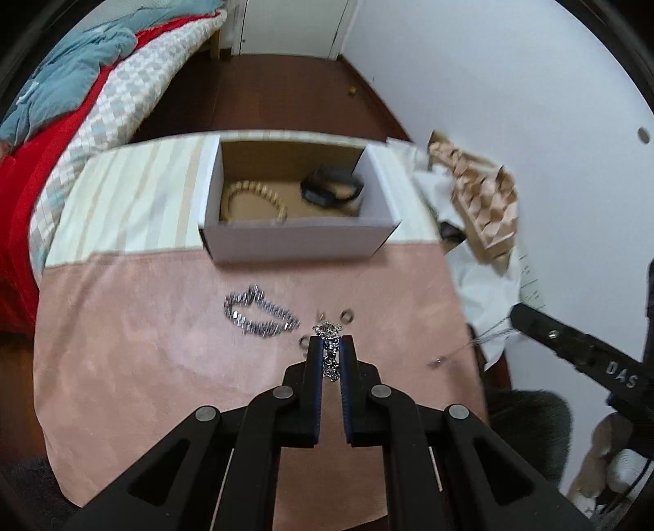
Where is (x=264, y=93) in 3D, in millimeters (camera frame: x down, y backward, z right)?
(-1076, -1140, -376)

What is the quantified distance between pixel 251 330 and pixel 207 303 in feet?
0.173

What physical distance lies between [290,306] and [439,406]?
206 millimetres

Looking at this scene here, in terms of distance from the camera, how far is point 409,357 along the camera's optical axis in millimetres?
259

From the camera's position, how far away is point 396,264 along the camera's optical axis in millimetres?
303

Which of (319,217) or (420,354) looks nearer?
(420,354)

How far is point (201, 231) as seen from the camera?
0.188m

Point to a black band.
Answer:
(331, 190)

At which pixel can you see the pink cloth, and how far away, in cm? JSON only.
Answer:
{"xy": [123, 368], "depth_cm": 17.5}

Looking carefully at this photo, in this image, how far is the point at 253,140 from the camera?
240 millimetres

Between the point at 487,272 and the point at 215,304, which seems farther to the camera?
the point at 487,272

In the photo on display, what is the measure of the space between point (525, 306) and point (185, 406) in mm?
290

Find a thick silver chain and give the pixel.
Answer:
(260, 317)

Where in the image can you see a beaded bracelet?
(254, 200)

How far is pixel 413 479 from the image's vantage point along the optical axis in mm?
42

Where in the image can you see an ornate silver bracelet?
(329, 355)

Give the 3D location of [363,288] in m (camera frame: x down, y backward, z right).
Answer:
(0.012, -0.278, 0.038)

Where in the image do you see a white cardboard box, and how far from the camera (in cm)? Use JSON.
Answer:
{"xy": [299, 241], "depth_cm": 23.5}

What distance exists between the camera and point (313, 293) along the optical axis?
0.261 m

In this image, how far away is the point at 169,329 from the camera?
8.14 inches

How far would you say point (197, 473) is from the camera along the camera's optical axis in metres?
0.042

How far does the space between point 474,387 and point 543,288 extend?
0.601 m

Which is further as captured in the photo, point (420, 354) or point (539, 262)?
point (539, 262)
